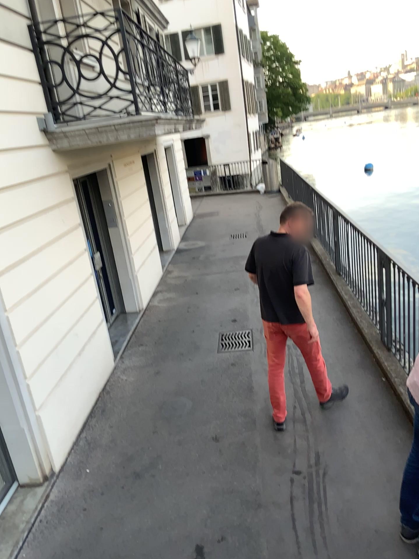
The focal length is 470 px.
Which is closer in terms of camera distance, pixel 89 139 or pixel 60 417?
pixel 60 417

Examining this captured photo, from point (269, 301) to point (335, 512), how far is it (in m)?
1.47

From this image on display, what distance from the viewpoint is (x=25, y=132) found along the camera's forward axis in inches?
152

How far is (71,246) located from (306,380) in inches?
101

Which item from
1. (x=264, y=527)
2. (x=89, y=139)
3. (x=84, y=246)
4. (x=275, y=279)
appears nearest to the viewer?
(x=264, y=527)

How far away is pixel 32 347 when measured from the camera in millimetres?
3544

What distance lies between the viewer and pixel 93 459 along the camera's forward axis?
378cm

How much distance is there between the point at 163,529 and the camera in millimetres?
3035

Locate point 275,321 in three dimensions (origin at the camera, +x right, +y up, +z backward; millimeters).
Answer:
(504, -318, -3549)

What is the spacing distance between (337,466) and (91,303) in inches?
114

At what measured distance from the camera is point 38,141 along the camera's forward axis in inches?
162

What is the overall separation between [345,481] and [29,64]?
13.7 ft

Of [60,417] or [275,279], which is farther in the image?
[60,417]

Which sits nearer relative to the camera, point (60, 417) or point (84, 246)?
point (60, 417)

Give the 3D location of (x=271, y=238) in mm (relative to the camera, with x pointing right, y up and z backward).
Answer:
(458, 307, -3453)

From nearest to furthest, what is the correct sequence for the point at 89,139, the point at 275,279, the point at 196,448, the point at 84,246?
1. the point at 275,279
2. the point at 196,448
3. the point at 89,139
4. the point at 84,246

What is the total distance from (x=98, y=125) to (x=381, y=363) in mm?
3476

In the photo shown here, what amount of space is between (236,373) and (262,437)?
3.68 ft

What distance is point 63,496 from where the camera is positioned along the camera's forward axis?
344 centimetres

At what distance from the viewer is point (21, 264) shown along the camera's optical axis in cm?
352

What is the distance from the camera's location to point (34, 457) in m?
3.51

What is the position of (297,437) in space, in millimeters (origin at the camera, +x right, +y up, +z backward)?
(699, -1253, -3703)

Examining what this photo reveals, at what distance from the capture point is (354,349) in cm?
487
